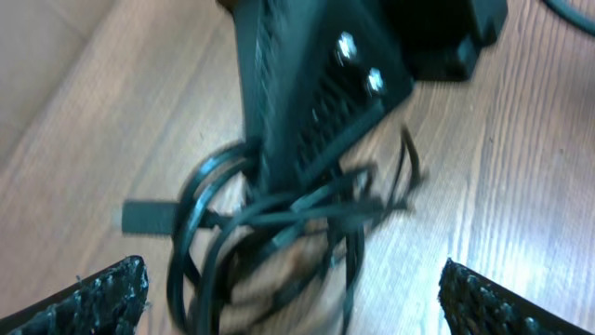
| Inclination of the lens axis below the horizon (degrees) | 77 |
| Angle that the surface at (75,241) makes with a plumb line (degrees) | 90 |
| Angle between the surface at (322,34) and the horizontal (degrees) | 50 |
